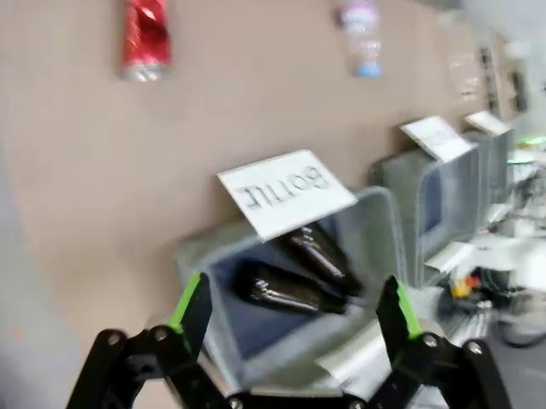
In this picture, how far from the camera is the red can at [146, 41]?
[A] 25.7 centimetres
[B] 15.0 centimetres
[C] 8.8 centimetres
[A] 25.7 centimetres
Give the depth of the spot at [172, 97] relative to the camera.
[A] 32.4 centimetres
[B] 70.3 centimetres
[A] 32.4 centimetres
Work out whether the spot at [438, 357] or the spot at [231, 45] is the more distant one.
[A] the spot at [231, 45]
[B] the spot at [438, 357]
[A] the spot at [231, 45]
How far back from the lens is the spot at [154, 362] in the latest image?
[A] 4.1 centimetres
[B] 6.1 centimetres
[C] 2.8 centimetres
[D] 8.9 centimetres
[D] 8.9 centimetres
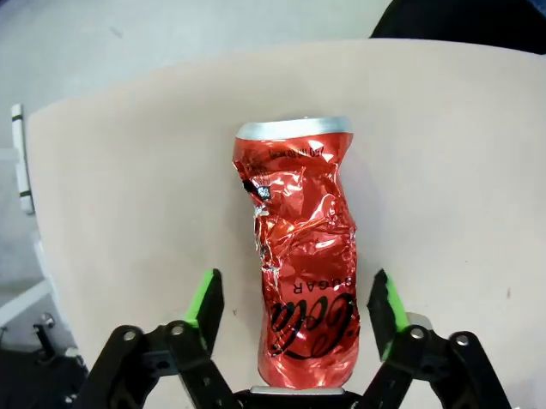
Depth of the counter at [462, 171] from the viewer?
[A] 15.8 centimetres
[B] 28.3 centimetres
[A] 15.8 centimetres
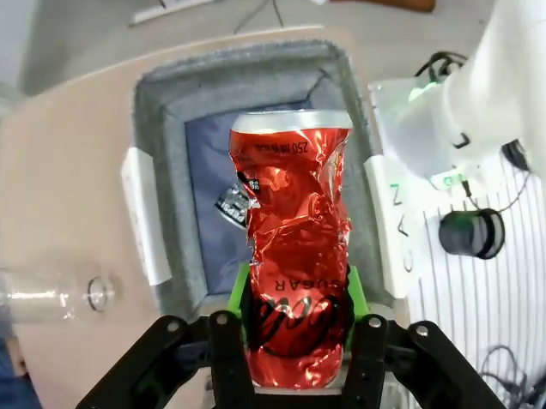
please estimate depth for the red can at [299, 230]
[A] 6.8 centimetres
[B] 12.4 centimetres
[B] 12.4 centimetres
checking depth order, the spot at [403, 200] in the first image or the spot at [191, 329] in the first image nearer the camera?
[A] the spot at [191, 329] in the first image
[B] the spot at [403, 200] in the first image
[A] the spot at [191, 329] in the first image
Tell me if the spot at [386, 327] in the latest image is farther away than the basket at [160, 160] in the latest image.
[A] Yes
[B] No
[B] No
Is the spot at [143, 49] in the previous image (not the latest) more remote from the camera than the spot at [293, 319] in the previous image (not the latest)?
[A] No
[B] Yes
[B] Yes
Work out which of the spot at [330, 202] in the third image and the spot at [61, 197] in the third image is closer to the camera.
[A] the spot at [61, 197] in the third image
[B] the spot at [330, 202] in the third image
[B] the spot at [330, 202] in the third image
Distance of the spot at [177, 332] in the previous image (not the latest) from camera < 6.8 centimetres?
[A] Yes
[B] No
[B] No
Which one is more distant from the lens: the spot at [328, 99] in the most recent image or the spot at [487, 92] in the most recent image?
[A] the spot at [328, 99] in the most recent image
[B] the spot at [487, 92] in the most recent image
[A] the spot at [328, 99] in the most recent image
